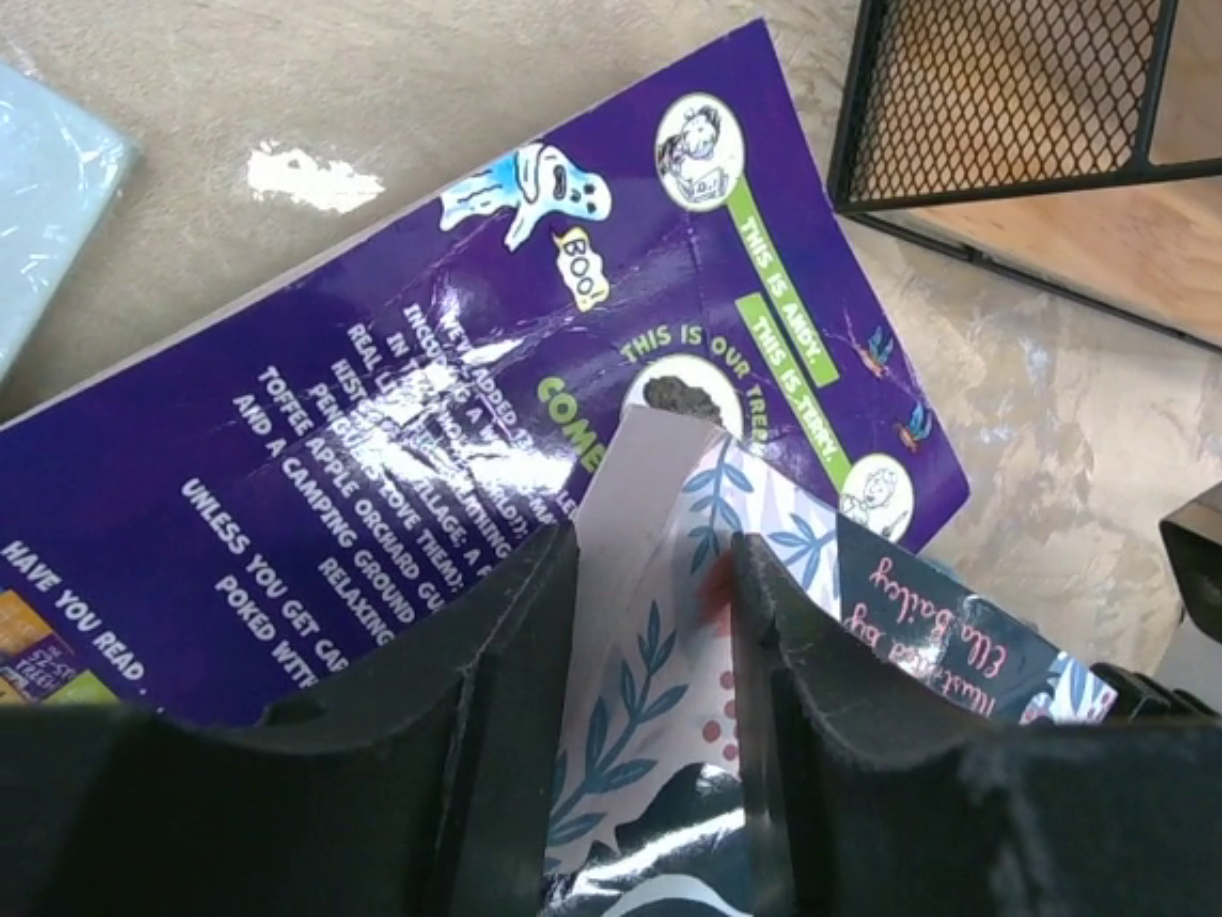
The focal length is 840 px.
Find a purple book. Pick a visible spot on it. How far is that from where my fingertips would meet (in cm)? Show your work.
Where the fingertips would meet: pixel (651, 548), depth ≈ 14.8 cm
Purple book: pixel (248, 505), depth ≈ 12.9 cm
Ahead = object depth - fingertip depth = 12.9 - 14.8 = -1.9 cm
Right of the fingertips ≈ -6.2 cm
Down from the fingertips ≈ -1.0 cm
Distance = √(ahead² + right² + down²) = √((-1.9)² + (-6.2)² + (-1.0)²) = 6.6 cm
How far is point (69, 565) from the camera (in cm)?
11.5
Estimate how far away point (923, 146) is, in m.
0.22
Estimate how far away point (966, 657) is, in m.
0.19
